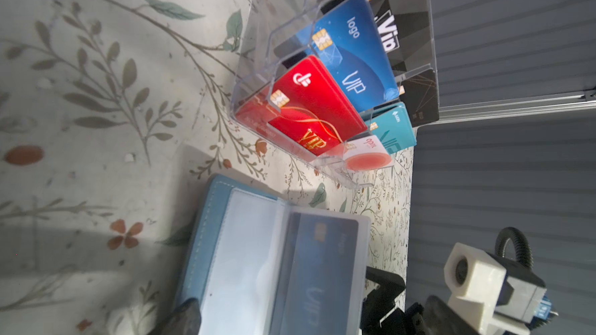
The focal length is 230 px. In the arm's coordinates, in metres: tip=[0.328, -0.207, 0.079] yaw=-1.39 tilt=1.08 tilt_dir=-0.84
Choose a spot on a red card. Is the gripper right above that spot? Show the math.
Red card: at (318, 118)
Spot straight below the gripper: (229, 284)
Offset right in the picture ≈ 0.055 m
Offset up in the picture ≈ 0.092 m
Picture right, in the arm's axes = (cos(yaw), sin(yaw)) = (cos(-1.39), sin(-1.39)) = (0.180, -0.984)
Picture up, in the arm's axes = (-sin(yaw), cos(yaw)) = (0.984, 0.180)
Move = offset right × picture right + offset up × picture up = 0.055 × (0.180, -0.984) + 0.092 × (0.984, 0.180) = (0.100, -0.038) m
Target = tip + move = (0.328, -0.207) + (0.100, -0.038) = (0.428, -0.245) m
Distance to move = √(0.100² + (-0.038)²) = 0.107 m
Lined up (within 0.02 m)? 0.107 ≥ 0.02, so no
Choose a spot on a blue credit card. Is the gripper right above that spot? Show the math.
Blue credit card: at (347, 43)
Spot straight below the gripper: (229, 284)
Offset right in the picture ≈ 0.040 m
Offset up in the picture ≈ 0.124 m
Picture right, in the arm's axes = (cos(yaw), sin(yaw)) = (cos(-1.39), sin(-1.39)) = (0.180, -0.984)
Picture up, in the arm's axes = (-sin(yaw), cos(yaw)) = (0.984, 0.180)
Move = offset right × picture right + offset up × picture up = 0.040 × (0.180, -0.984) + 0.124 × (0.984, 0.180) = (0.129, -0.017) m
Target = tip + move = (0.328, -0.207) + (0.129, -0.017) = (0.457, -0.224) m
Distance to move = √(0.129² + (-0.017)²) = 0.130 m
Lined up (within 0.02 m)? 0.130 ≥ 0.02, so no
